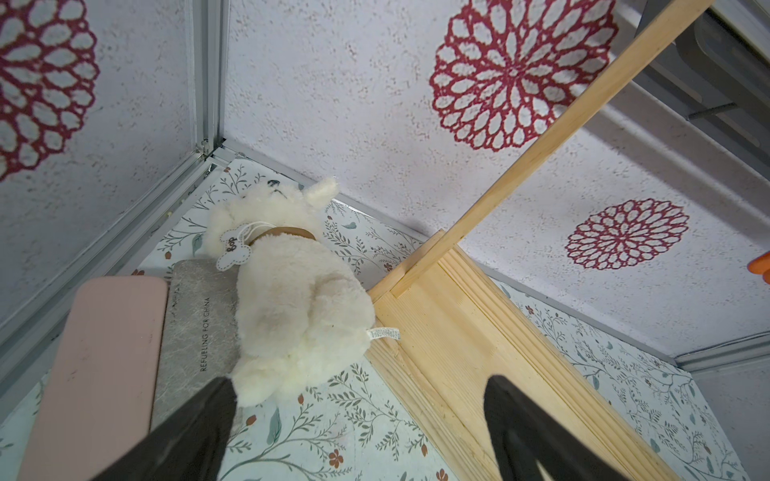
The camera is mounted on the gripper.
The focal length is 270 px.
Query: Going 4.8 centimeters along the direction the fingers point: short of the plush toy at [306, 311] still?
Result: Yes
Query: camera view, up or down, to get the fingers pointed at the green leaf at [274, 433]
Result: Down
Query: How far do the fingertips need to slide left or right to match up with the plush toy at [306, 311] in centimetres?
Result: Left by 4.9 centimeters
Query: Say whether the arm needs to shift left or right to align with the green leaf at [274, 433].
Result: Left
Query: Along the gripper's pointing direction, would the green leaf at [274, 433] lie beyond a 6 centimeters advance?
Result: Yes
